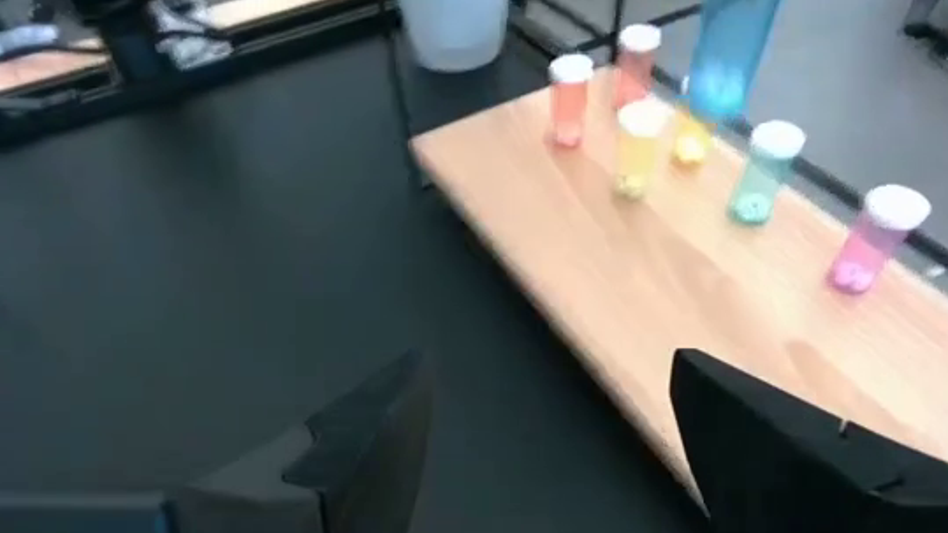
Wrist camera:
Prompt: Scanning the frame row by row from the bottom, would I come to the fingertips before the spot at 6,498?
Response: No.

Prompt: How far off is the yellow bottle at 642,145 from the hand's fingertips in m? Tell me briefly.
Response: Around 0.276 meters to the yellow bottle at 642,145.

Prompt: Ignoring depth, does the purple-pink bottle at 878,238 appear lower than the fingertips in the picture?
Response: No.

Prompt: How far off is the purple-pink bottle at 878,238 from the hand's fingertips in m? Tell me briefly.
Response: Around 0.272 meters to the purple-pink bottle at 878,238.

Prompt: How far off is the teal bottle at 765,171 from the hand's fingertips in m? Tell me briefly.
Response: Around 0.285 meters to the teal bottle at 765,171.

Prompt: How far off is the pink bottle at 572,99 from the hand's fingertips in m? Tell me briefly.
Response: Around 0.320 meters to the pink bottle at 572,99.

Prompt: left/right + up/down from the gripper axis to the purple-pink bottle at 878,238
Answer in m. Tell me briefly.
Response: Move 0.192 meters right and 0.032 meters down.

